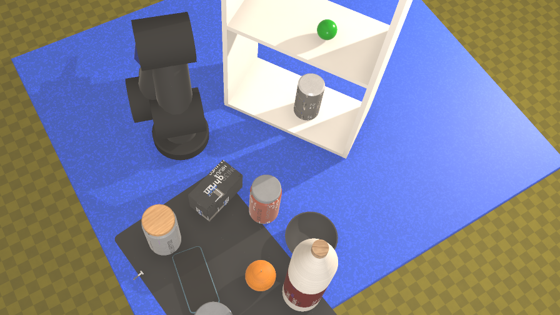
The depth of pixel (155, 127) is 1.27 m.
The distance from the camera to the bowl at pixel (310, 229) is 1.33 m.
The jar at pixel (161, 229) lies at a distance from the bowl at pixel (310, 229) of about 0.36 m.
